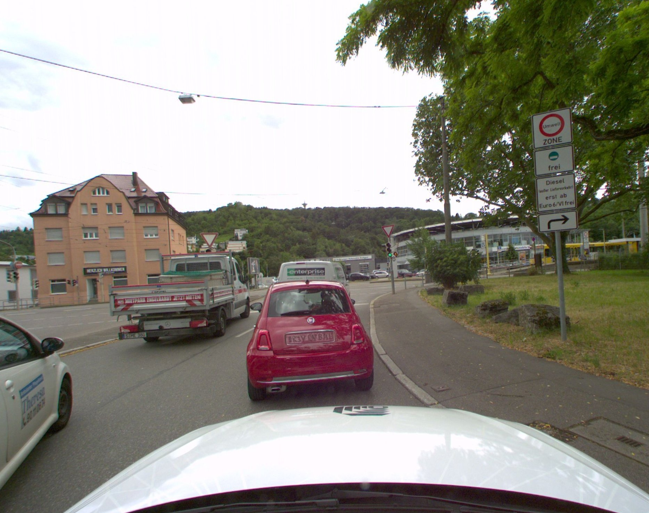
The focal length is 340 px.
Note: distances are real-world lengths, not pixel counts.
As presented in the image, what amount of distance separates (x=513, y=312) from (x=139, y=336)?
862cm

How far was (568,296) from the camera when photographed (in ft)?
34.9

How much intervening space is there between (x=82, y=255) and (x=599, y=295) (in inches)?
2179

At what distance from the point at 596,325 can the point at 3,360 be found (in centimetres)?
860

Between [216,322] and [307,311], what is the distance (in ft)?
11.4

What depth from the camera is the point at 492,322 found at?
7656 millimetres

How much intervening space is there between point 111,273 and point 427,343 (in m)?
51.5

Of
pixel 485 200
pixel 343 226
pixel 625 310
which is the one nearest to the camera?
pixel 625 310

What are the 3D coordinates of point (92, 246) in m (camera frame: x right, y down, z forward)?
(-30.42, -1.08, 48.03)

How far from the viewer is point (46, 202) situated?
47.7 metres

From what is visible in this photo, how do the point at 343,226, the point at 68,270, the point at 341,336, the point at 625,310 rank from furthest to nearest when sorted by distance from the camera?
the point at 68,270 > the point at 343,226 > the point at 625,310 > the point at 341,336

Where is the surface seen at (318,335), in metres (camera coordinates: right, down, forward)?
(-0.05, 0.97, 4.12)

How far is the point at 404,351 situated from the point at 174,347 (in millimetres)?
5404

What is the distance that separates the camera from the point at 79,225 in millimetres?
47931

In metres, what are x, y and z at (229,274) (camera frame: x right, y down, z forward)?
(-2.88, 0.57, 10.76)

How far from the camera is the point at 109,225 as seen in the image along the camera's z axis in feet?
160

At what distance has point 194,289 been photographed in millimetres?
9849

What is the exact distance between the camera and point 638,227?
1307 inches

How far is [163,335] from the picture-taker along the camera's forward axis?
7.97 m

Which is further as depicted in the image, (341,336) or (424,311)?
(424,311)

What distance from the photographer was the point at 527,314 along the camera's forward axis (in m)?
6.23

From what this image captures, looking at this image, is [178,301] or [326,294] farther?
[178,301]

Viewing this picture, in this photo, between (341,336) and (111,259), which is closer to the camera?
(341,336)
